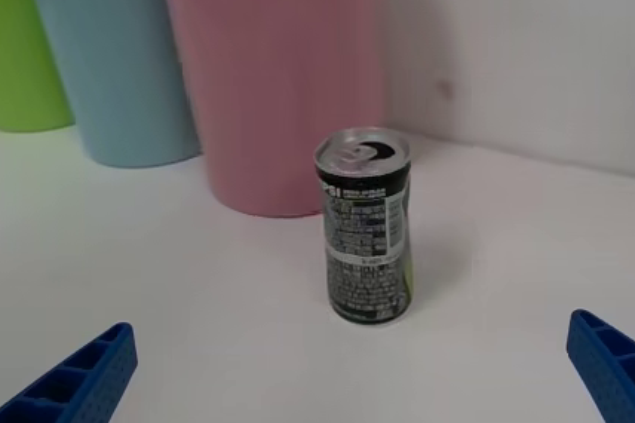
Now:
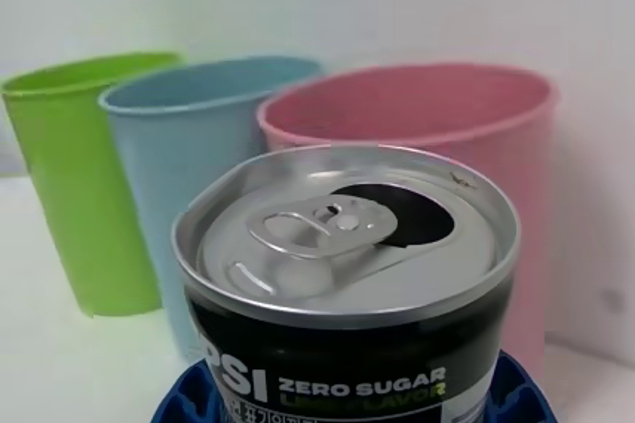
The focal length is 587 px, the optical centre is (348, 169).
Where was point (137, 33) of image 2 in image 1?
out of view
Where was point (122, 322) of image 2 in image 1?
[34, 136]
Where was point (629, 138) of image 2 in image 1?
out of view
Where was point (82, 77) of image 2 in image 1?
out of view
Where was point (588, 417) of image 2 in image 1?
[420, 173]
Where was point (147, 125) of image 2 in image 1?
out of view
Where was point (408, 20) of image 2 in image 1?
out of view
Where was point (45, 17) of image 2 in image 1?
out of view
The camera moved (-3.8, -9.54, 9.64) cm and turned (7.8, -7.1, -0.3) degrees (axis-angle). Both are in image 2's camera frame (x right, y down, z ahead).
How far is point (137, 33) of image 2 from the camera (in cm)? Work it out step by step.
Same point in image 1: out of view, so can't triangulate
Depth by eye ~ 64.5 cm
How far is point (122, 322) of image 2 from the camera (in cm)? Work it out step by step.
Same point in image 1: (34, 136)
Lens distortion: small
With the camera's turn undone = (34, 136) rotated by (-7.8, 7.1, 0.3) degrees = (122, 214)
Shift in y = 214 - 322 = -108 px
Pixels from centre = 214 - 169 = 45 px
Depth = (focal length * move down - pixels from centre * move ahead) / shift = (587 * (-9.54) - 45 * 9.64) / (-108) = (-5599.98 - 433.8) / (-108) = -6033.78 / (-108) = 55.9 cm
